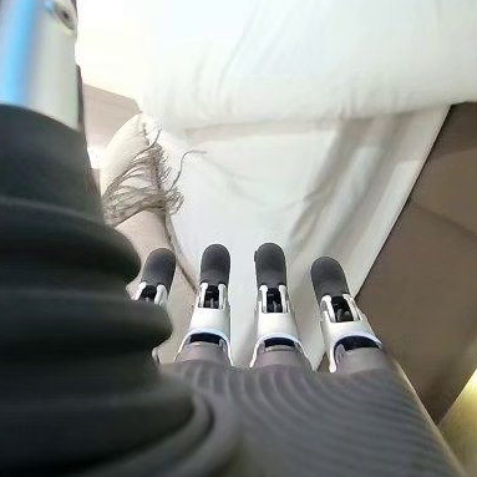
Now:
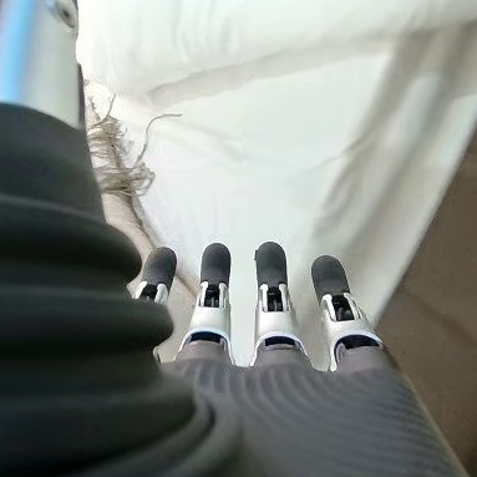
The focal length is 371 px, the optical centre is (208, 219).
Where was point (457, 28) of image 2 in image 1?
[391, 116]
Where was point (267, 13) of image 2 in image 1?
[255, 95]
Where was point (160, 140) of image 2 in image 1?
[189, 170]
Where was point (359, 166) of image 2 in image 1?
[318, 209]
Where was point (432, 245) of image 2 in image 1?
[381, 274]
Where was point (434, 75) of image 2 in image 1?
[374, 147]
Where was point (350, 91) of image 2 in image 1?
[312, 154]
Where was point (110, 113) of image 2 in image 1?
[157, 141]
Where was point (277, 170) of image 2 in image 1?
[263, 206]
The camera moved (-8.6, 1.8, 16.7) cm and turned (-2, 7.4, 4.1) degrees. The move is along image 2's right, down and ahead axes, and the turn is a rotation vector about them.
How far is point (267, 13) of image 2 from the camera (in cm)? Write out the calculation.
Same point in image 1: (255, 95)
Lens distortion: small
Without the rotation = (255, 95) rotated by (2, -7.4, -4.1) degrees = (198, 80)
Parallax in x = 198 − 267 = -69 px
Pixels from centre = 198 − 208 = -10 px
Depth = (focal length × move right − pixels from centre × move ahead) / parallax = (371 × (-8.6) − (-10) × 16.7) / (-69) = (-3190.6 − (-167)) / (-69) = -3023.6 / (-69) = 43.8 cm
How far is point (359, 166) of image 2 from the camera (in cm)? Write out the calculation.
Same point in image 1: (318, 209)
Lens distortion: small
Without the rotation = (318, 209) rotated by (2, -7.4, -4.1) degrees = (266, 191)
Parallax in x = 266 − 359 = -93 px
Pixels from centre = 266 − 208 = 58 px
Depth = (focal length × move right − pixels from centre × move ahead) / parallax = (371 × (-8.6) − 58 × 16.7) / (-93) = (-3190.6 − 968.6) / (-93) = -4159.2 / (-93) = 44.7 cm
